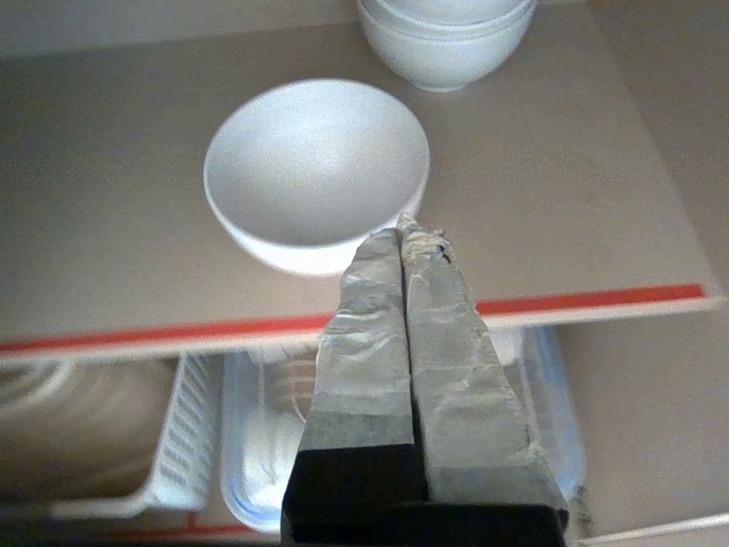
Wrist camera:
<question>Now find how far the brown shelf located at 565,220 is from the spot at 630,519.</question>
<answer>Just about 25.0 cm.</answer>
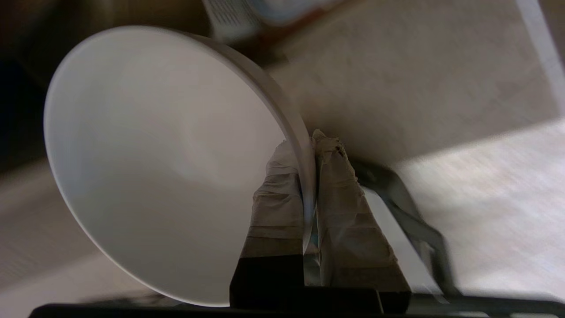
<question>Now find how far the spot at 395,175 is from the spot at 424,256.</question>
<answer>Just about 18.5 cm.</answer>
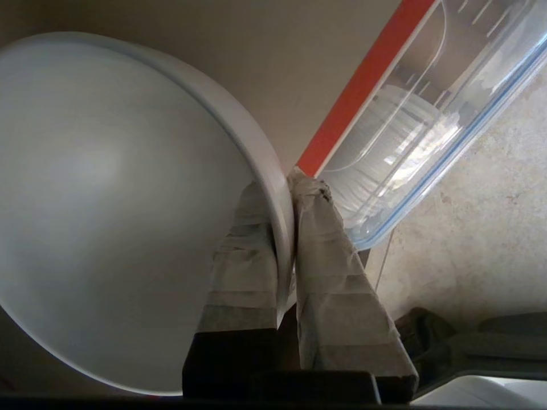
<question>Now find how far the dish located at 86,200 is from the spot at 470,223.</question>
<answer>Just about 61.0 cm.</answer>
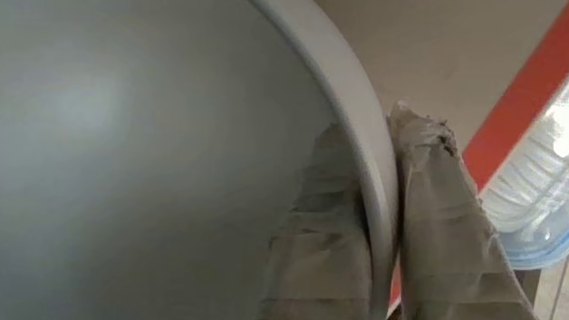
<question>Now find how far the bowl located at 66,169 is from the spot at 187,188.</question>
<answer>Just about 3.3 cm.</answer>
